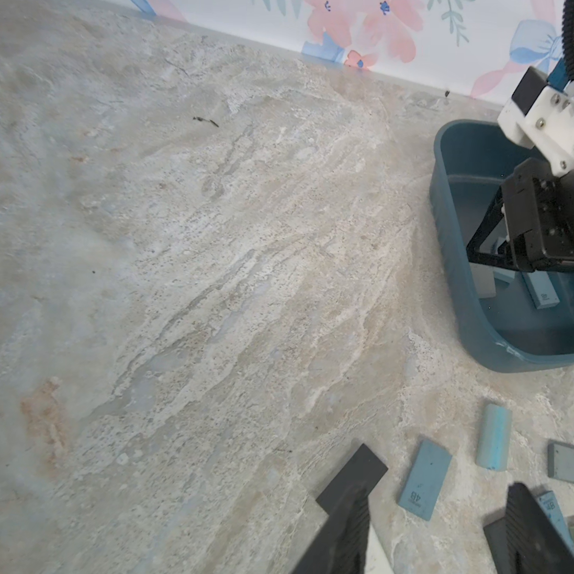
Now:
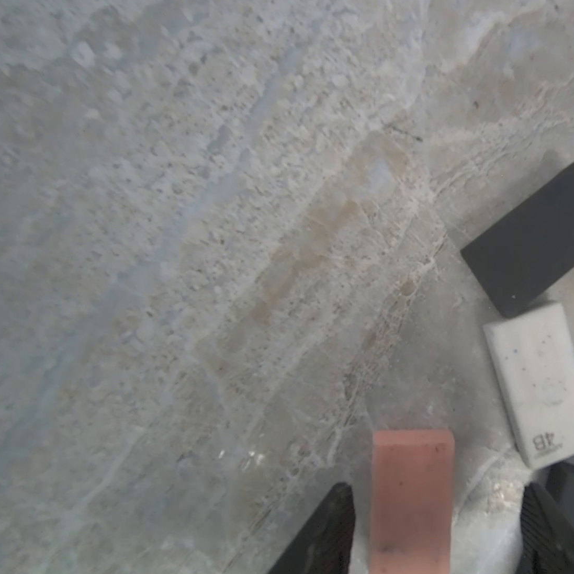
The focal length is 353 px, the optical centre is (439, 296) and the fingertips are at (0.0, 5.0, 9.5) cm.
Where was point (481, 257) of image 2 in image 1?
[324, 502]
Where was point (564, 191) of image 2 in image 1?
[359, 459]
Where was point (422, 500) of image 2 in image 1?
out of view
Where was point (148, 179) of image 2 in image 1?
[150, 512]
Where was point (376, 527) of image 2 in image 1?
out of view
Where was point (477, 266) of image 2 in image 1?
[324, 505]
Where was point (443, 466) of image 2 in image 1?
out of view
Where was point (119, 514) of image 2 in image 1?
out of view
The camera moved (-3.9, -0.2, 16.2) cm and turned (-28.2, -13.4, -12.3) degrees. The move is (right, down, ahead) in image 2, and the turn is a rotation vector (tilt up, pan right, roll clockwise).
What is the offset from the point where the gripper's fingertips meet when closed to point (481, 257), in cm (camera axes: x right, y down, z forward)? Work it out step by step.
Same point in image 1: (324, 502)
Lens distortion: small
Corrected for the turn = (324, 502) rotated by (28.2, 13.4, 12.3) degrees = (403, 289)
Disparity in x = 403 - 481 = -78 px
Pixels from centre = 403 - 439 = -36 px
Depth = (focal length * move right - pixels from centre * move ahead) / disparity = (353 * (-3.9) - (-36) * 16.2) / (-78) = (-1376.7 - (-583.2)) / (-78) = -793.5 / (-78) = 10.2 cm
Right of the camera = (x - centre x) * depth / focal length = (481 - 439) * 10.2 / 353 = 1.2 cm
Down from the camera = (y - centre y) * depth / focal length = (257 - 296) * 10.2 / 353 = -1.1 cm
From the fingertips = (right, down, depth) - fingertips = (1.2, -1.1, 10.2) - (0.0, 5.0, 9.5) = (1.2, -6.1, 0.7) cm
Is that point where the fingertips would close? no
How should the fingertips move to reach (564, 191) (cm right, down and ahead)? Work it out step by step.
Same point in image 1: (359, 459)
Lens distortion: small
Corrected for the turn = (359, 459) rotated by (28.2, 13.4, 12.3) degrees = (435, 264)
Disparity in x = 435 - 564 = -129 px
Pixels from centre = 435 - 439 = -4 px
Depth = (focal length * move right - pixels from centre * move ahead) / disparity = (353 * (-3.9) - (-4) * 16.2) / (-129) = (-1376.7 - (-64.8)) / (-129) = -1311.9 / (-129) = 10.2 cm
Right of the camera ≈ 3.6 cm
Down from the camera ≈ -2.8 cm
From the fingertips = (right, down, depth) - fingertips = (3.6, -2.8, 10.2) - (0.0, 5.0, 9.5) = (3.6, -7.8, 0.7) cm
Is that point where the fingertips would close? no
